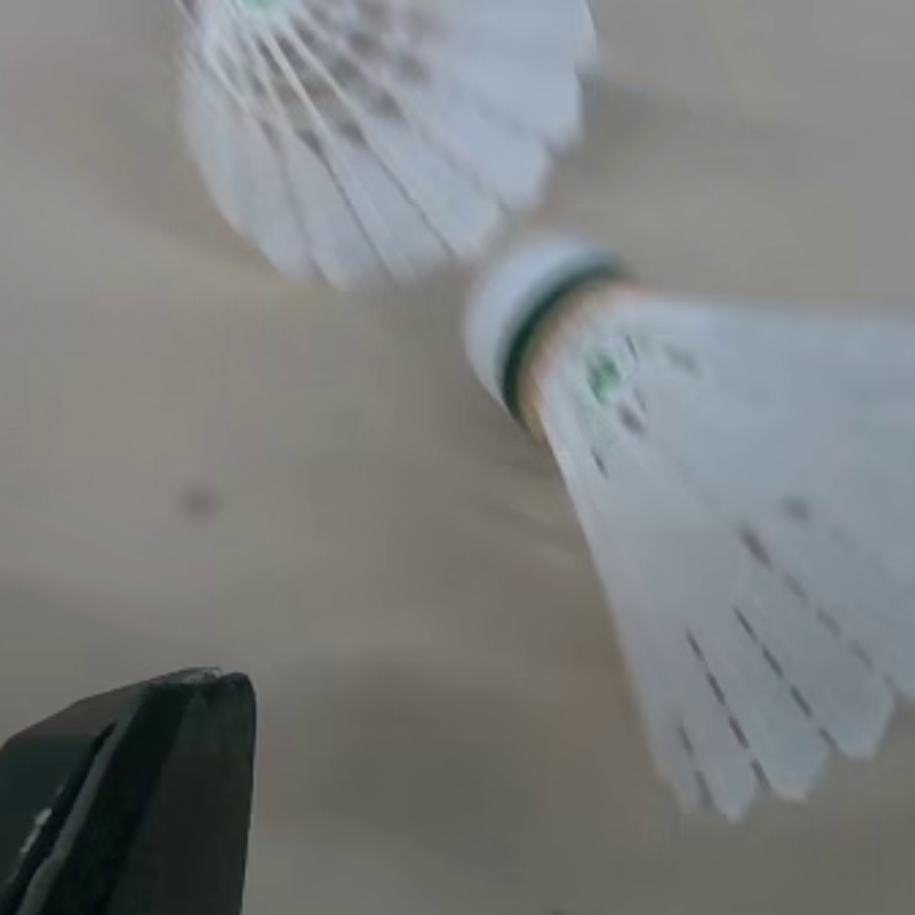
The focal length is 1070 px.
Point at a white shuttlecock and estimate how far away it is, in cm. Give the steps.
Pixel: (379, 91)
Endpoints: (183, 115), (581, 115)
Size in the image = 581 − 183 = 398 px
Real size ≈ 6.1 cm
Distance = focal length × real size / size in the image = 1070 × 6.1 / 398 = 16.4 cm
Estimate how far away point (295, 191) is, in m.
0.156
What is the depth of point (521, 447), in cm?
14.4
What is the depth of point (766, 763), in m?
0.111
